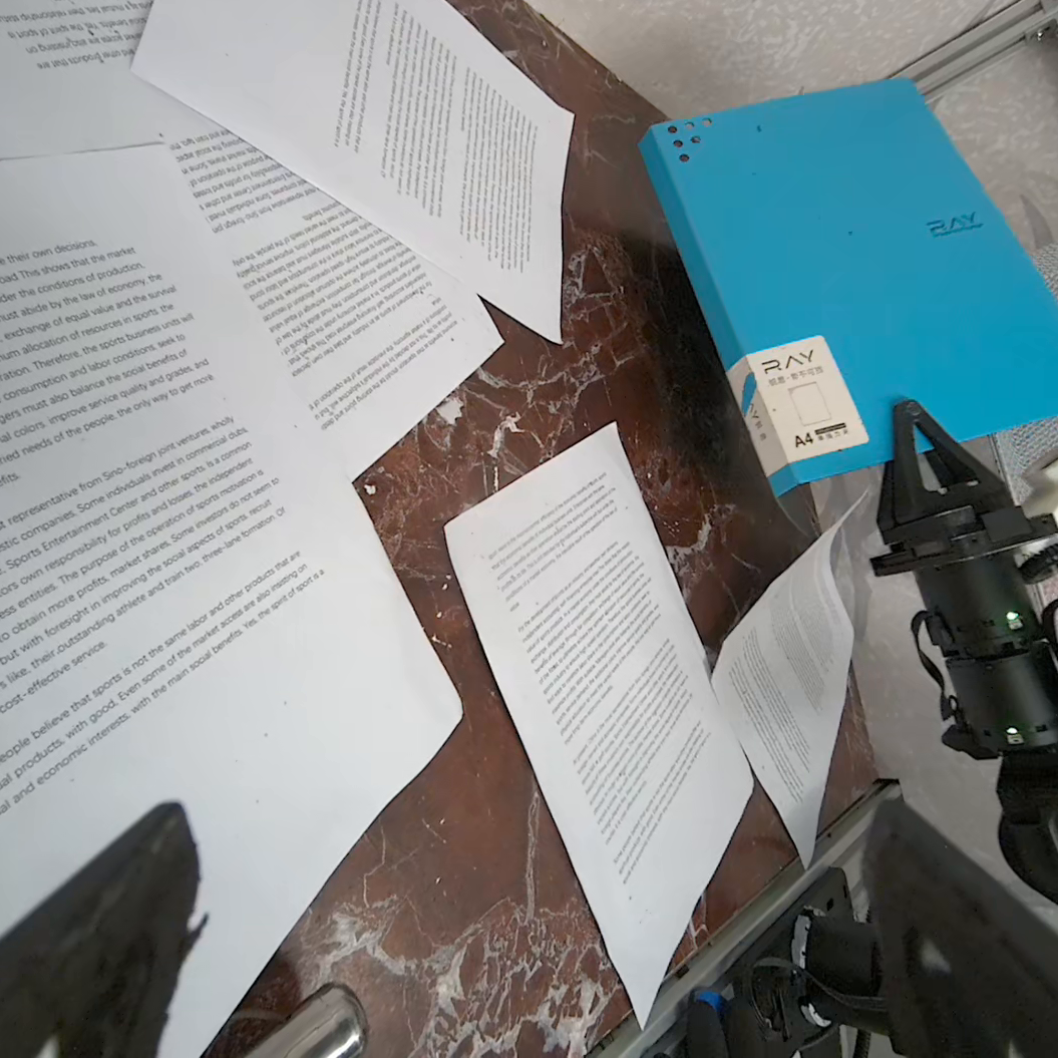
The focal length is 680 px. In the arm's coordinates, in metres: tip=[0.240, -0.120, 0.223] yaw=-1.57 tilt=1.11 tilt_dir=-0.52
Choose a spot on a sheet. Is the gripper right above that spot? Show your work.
Sheet: at (588, 634)
Where the gripper would land: (73, 809)
Offset right in the image ≈ 0.276 m
Offset up in the image ≈ 0.089 m
Image right, in the arm's axes = (cos(yaw), sin(yaw)) = (cos(-1.57), sin(-1.57)) = (0.001, -1.000)
Image up, in the arm's axes = (-sin(yaw), cos(yaw)) = (1.000, 0.001)
Move = offset right × image right + offset up × image up = 0.276 × (0.001, -1.000) + 0.089 × (1.000, 0.001) = (0.089, -0.276) m
Goal = tip + move = (0.240, -0.120) + (0.089, -0.276) = (0.329, -0.396) m
Length of the move = √(0.089² + (-0.276)²) = 0.290 m
Lined up (within 0.02 m)? 0.290 ≥ 0.02, so no
